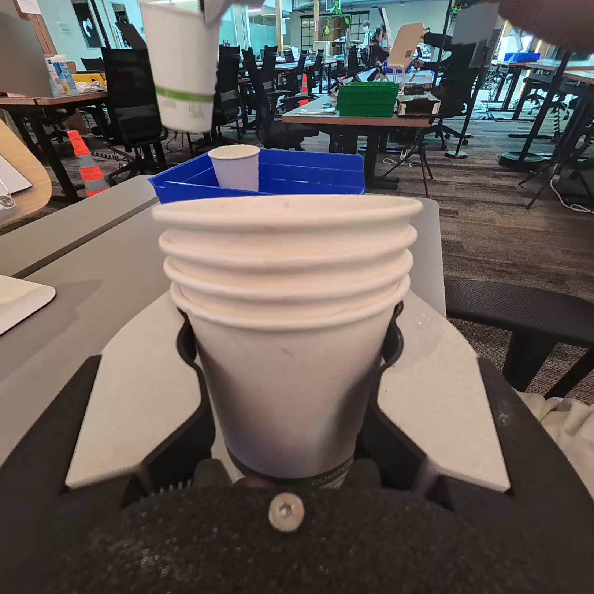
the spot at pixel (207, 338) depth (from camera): 91mm.
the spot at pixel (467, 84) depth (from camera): 3198mm.
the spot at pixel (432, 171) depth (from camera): 3102mm.
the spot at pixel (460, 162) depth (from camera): 3314mm.
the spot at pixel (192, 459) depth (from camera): 69mm.
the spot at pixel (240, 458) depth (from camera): 115mm.
